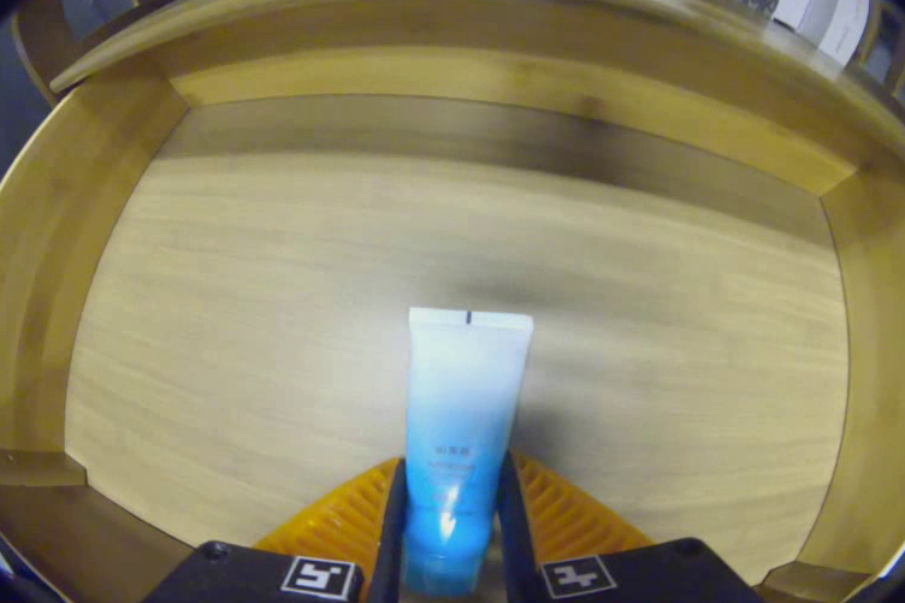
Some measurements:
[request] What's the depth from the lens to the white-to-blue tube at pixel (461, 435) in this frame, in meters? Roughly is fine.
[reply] 0.12 m
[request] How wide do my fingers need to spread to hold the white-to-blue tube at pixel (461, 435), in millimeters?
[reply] 33 mm
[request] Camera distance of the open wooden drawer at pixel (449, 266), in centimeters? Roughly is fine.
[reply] 18 cm
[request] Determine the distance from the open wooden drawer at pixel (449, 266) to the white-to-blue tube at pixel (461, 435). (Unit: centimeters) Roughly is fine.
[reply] 9 cm
